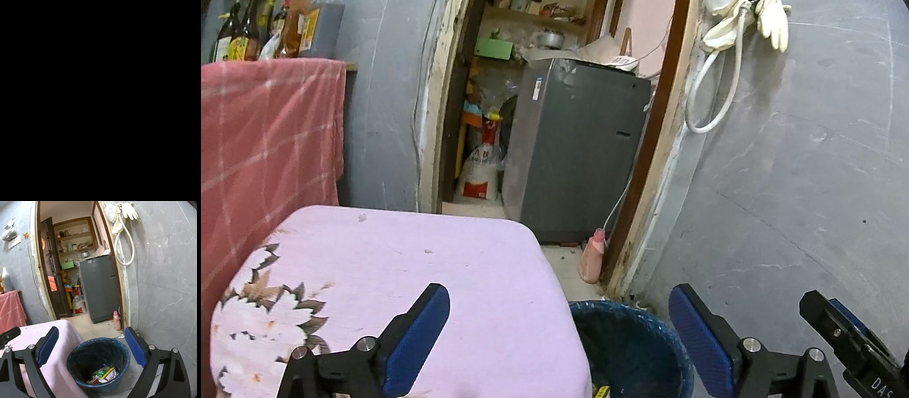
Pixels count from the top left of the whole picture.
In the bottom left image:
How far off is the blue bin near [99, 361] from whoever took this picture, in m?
About 0.477 m.
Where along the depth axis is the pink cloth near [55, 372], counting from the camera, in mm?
About 184 mm.
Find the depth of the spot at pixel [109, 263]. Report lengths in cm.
About 109.2 cm.
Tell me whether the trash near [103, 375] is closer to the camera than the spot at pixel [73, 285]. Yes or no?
Yes.
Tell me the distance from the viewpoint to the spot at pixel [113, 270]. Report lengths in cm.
About 112.4 cm.
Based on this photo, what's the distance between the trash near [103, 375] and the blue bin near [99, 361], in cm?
About 10.1 cm.
